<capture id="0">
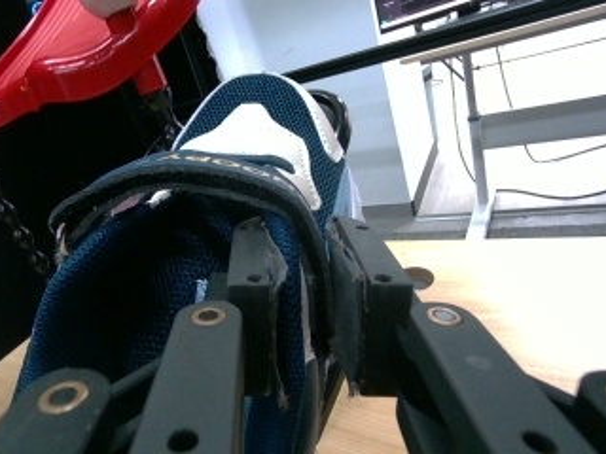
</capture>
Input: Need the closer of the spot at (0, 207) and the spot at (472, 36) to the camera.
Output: spot at (0, 207)
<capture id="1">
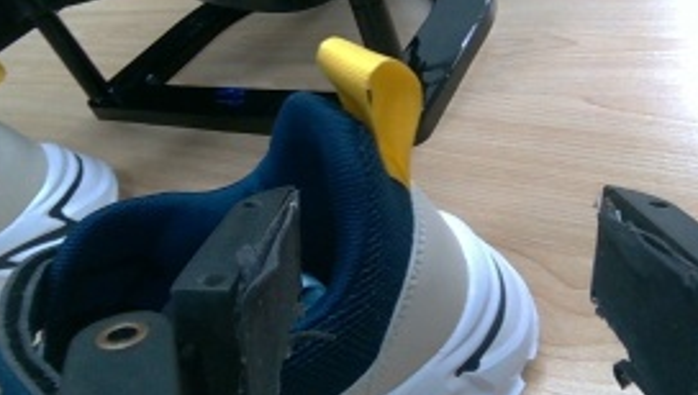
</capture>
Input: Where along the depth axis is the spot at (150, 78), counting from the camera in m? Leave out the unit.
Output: 0.42
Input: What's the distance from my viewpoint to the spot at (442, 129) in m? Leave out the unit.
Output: 0.28
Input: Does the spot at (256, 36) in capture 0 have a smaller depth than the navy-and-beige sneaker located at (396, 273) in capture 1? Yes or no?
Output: no
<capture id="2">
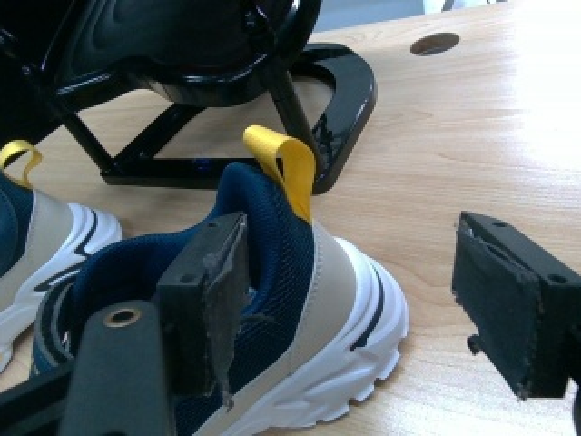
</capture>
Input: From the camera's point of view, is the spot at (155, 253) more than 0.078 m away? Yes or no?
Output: yes
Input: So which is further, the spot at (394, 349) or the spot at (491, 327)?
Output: spot at (394, 349)
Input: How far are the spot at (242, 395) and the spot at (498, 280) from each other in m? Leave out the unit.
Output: 0.10
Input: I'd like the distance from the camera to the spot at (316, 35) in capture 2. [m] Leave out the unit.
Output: 0.53
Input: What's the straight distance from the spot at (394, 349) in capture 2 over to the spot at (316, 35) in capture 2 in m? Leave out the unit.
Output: 0.47
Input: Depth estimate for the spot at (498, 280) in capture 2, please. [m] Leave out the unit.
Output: 0.08
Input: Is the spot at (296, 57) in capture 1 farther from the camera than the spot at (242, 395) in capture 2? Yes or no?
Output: yes
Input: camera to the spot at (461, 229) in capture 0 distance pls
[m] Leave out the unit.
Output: 1.69
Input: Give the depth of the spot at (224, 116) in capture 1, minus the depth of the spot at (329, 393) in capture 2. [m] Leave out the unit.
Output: 0.18
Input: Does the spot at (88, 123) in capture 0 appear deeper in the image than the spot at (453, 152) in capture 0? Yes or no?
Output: no
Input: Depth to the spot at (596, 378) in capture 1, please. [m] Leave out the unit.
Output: 0.17
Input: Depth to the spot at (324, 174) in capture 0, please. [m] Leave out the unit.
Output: 0.15
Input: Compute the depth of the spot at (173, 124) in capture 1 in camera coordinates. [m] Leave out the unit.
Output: 0.37
